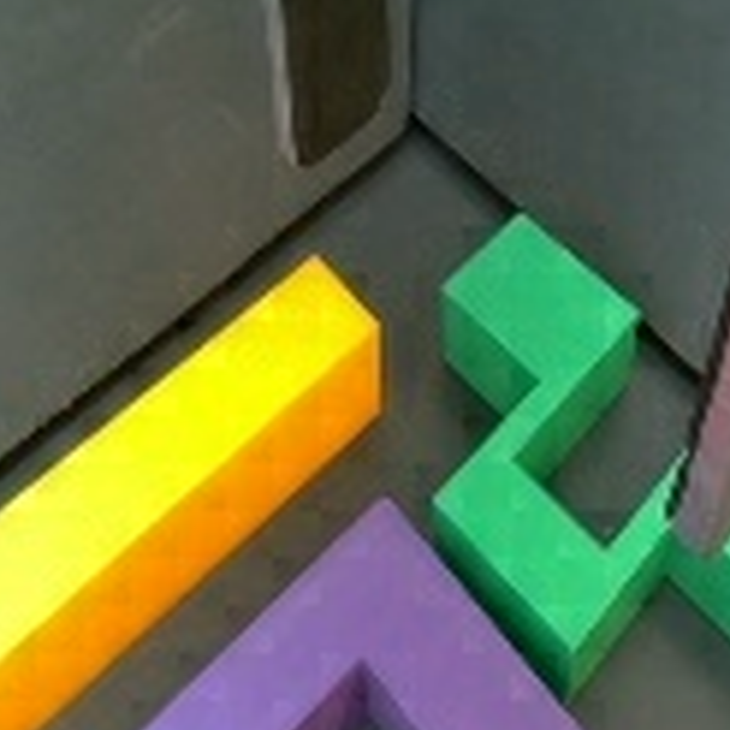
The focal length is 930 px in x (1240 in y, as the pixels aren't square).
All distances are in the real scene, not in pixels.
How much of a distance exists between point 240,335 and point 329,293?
0.112 feet

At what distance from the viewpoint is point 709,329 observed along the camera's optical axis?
35.4 cm

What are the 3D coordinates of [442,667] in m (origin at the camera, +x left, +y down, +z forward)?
(-0.023, 0.068, 0.273)

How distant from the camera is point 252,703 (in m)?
0.27

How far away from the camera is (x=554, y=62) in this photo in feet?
1.31

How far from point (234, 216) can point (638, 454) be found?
0.18 meters

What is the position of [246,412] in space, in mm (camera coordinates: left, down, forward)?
(39, 13, 319)

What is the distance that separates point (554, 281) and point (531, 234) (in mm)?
21

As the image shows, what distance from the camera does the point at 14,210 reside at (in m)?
0.36

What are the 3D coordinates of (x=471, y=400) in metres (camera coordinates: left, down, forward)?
(-0.042, 0.011, 0.363)

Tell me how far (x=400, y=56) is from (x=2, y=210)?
0.18m

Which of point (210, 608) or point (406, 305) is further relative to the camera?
point (406, 305)

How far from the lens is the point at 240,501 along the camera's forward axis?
12.81 inches

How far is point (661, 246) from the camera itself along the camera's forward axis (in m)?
0.37

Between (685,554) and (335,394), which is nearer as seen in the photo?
(685,554)

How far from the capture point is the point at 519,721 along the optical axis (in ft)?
0.86

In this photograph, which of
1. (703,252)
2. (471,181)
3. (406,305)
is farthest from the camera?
(471,181)

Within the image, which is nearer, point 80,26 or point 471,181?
point 80,26

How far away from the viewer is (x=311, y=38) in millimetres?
165

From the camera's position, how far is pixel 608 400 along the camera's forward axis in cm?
35.4

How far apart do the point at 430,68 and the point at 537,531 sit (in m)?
0.20

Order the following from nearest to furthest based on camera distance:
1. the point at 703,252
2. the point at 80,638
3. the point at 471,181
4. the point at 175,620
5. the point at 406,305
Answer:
1. the point at 80,638
2. the point at 175,620
3. the point at 703,252
4. the point at 406,305
5. the point at 471,181

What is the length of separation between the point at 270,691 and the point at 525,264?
158mm
